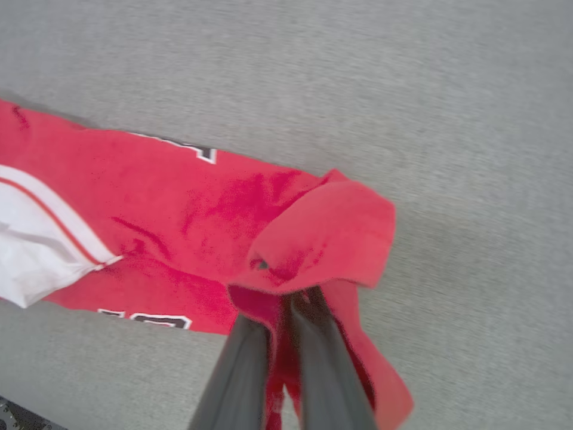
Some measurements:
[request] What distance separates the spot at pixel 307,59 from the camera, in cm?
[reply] 21.2
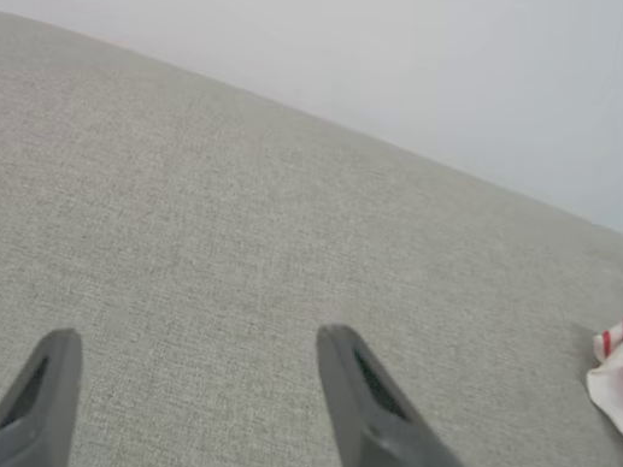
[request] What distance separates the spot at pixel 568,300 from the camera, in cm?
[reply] 35.1
